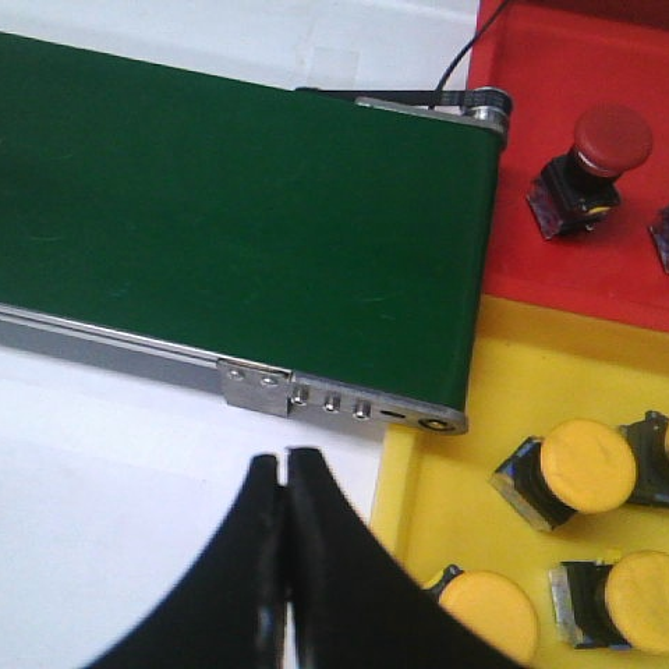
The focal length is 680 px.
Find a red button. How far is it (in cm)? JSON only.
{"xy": [613, 138], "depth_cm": 33.8}
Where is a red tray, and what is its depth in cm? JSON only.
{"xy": [654, 56], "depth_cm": 45.4}
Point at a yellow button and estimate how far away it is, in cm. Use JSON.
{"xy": [657, 605], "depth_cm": 26.2}
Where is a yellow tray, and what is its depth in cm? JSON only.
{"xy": [549, 368], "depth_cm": 37.3}
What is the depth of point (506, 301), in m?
0.358
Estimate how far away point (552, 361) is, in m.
0.375
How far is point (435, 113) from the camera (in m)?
0.352
